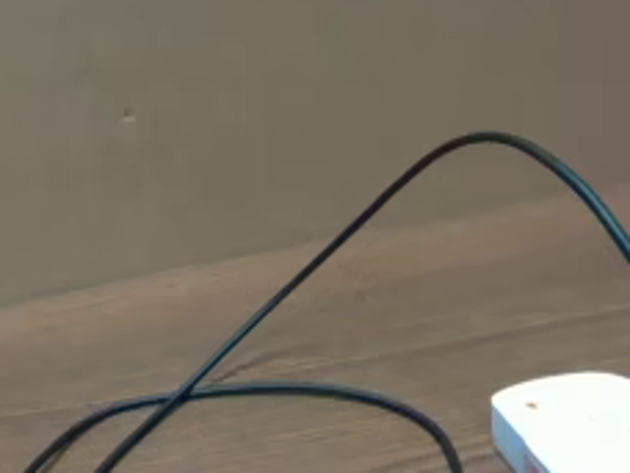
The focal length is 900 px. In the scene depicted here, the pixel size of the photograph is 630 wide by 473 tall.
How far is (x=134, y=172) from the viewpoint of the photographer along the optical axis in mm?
609

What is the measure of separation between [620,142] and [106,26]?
364mm

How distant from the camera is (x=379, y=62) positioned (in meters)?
0.624

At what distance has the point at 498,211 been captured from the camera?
2.125 feet

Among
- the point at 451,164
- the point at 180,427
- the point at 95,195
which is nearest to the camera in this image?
the point at 180,427

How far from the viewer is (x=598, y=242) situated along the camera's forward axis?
0.590 metres

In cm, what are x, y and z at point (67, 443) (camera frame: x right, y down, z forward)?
(-12.6, 10.7, 44.5)

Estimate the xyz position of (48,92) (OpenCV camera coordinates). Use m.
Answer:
(-0.175, -0.096, 0.577)

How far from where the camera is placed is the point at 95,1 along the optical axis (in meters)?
0.565

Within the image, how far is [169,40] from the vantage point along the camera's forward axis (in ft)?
1.919

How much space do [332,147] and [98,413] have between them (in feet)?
0.854

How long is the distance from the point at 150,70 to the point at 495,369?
28.6 cm

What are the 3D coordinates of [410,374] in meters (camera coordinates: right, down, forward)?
(0.046, 0.071, 0.477)

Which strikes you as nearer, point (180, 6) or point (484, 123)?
point (180, 6)

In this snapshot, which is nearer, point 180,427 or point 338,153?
point 180,427

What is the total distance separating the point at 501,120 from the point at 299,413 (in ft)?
0.965

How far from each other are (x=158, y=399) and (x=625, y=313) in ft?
0.803

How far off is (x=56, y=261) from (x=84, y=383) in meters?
0.143

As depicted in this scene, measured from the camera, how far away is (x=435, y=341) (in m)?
0.504

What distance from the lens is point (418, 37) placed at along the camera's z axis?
24.60 inches

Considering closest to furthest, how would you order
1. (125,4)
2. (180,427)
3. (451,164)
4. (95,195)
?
(180,427) → (125,4) → (95,195) → (451,164)

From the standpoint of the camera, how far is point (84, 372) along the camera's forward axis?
514 mm

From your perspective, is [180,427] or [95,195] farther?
[95,195]
